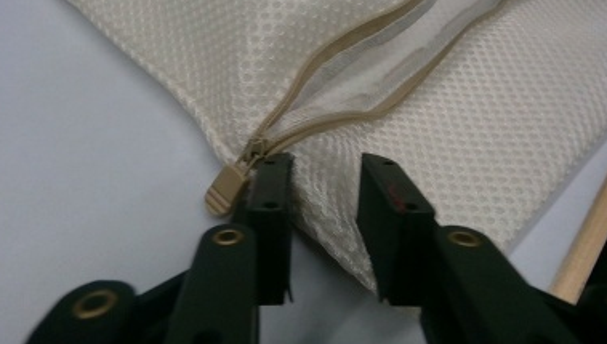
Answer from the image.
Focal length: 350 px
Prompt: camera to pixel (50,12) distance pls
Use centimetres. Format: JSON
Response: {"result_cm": 15.9}

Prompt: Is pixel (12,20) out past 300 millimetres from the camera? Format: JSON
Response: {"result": false}

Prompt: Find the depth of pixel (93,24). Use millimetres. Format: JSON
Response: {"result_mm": 158}

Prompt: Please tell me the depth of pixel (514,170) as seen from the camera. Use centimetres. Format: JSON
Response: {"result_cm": 13.9}

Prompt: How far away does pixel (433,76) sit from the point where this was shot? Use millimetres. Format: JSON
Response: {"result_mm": 165}

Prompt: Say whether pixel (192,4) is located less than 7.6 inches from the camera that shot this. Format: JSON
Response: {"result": true}

